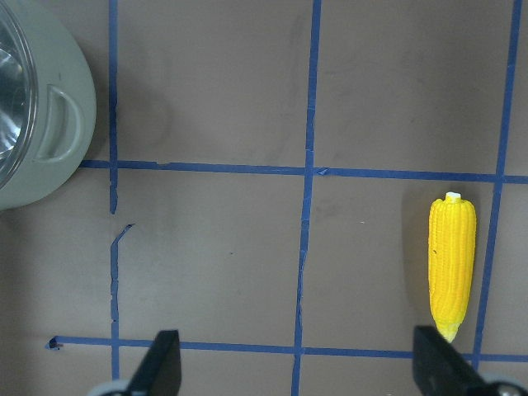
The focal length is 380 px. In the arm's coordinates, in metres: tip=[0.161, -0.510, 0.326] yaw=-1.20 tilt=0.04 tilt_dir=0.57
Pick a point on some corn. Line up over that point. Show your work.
Corn: at (451, 216)
Spot straight below the gripper: (279, 227)
Offset right in the image ≈ 0.194 m
Offset up in the image ≈ 0.015 m
Image right, in the arm's axes = (cos(yaw), sin(yaw)) = (cos(-1.20), sin(-1.20)) = (0.362, -0.932)
Image up, in the arm's axes = (-sin(yaw), cos(yaw)) = (0.932, 0.362)
Move = offset right × image right + offset up × image up = 0.194 × (0.362, -0.932) + 0.015 × (0.932, 0.362) = (0.084, -0.175) m
Target = tip + move = (0.161, -0.510) + (0.084, -0.175) = (0.245, -0.685) m
Length of the move = √(0.084² + (-0.175)²) = 0.194 m
Lined up before the move (within 0.02 m)? 0.194 ≥ 0.02, so no
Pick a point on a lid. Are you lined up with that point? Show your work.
Lid: at (11, 109)
Spot straight below the gripper: (279, 227)
Offset right in the image ≈ -0.296 m
Offset up in the image ≈ 0.145 m
Image right, in the arm's axes = (cos(yaw), sin(yaw)) = (cos(-1.20), sin(-1.20)) = (0.362, -0.932)
Image up, in the arm's axes = (-sin(yaw), cos(yaw)) = (0.932, 0.362)
Move = offset right × image right + offset up × image up = -0.296 × (0.362, -0.932) + 0.145 × (0.932, 0.362) = (0.028, 0.328) m
Target = tip + move = (0.161, -0.510) + (0.028, 0.328) = (0.189, -0.182) m
Length of the move = √(0.028² + 0.328²) = 0.329 m
Lined up (within 0.02 m)? 0.329 ≥ 0.02, so no
